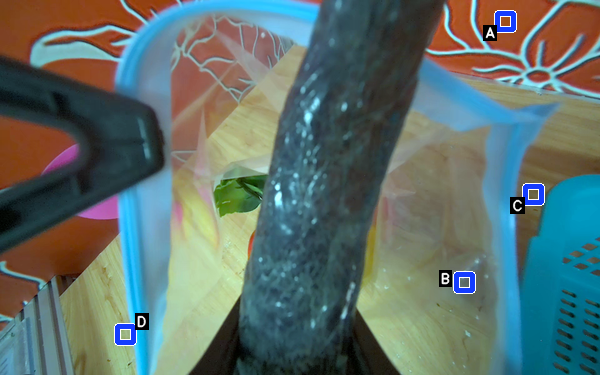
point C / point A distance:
23.5 centimetres.
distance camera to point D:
31.8 centimetres.
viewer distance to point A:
29.9 centimetres.
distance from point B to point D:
46.5 centimetres.
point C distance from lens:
24.8 centimetres.
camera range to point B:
23.0 centimetres.
